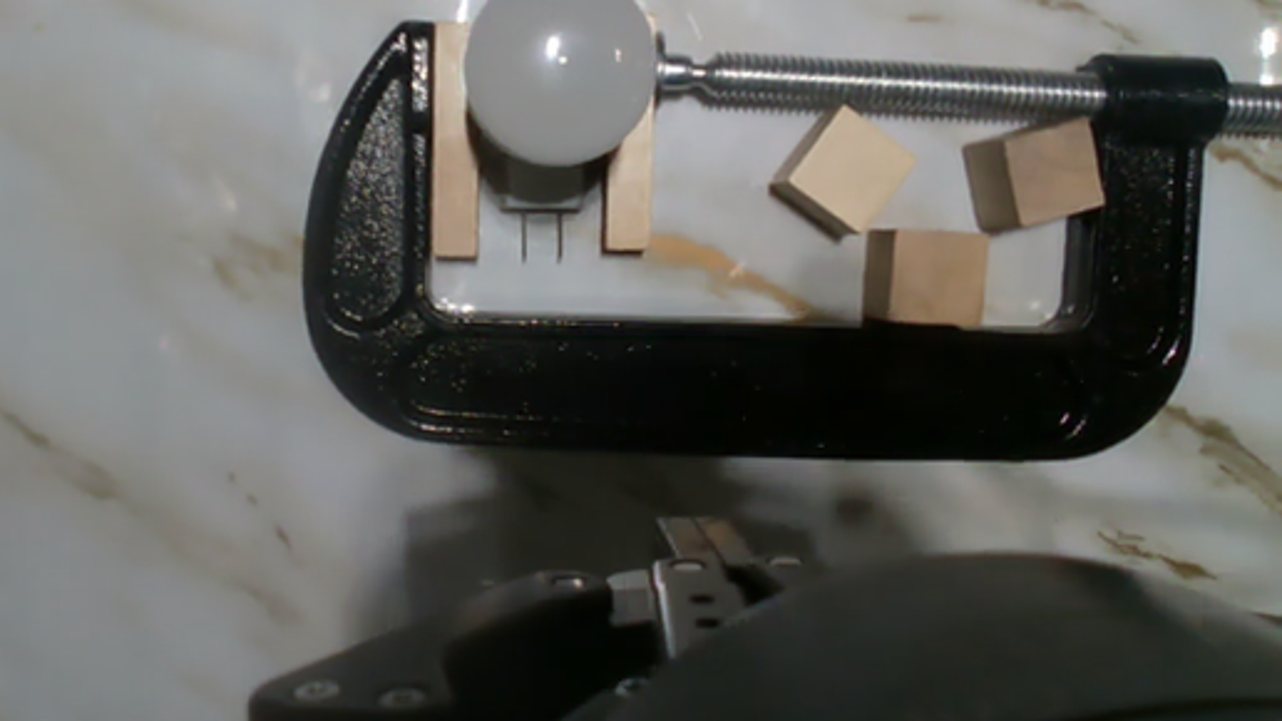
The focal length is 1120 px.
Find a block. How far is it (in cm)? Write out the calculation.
Pixel: (927, 279)
Edges: (922, 324), (927, 233)
Size in the image = √((927 - 922)² + (324 - 233)²) = 91 px
Actual size ≈ 2.9 cm
Depth = focal length · actual size / size in the image = 1120 · 2.9 / 91 = 35.7 cm
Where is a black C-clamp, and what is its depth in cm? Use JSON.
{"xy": [736, 381], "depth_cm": 37.7}
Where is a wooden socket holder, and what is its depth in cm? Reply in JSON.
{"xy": [448, 147], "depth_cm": 36.1}
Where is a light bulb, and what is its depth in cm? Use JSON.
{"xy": [560, 63], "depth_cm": 27.5}
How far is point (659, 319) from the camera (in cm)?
38.3
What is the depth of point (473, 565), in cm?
39.6
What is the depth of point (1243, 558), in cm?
39.7
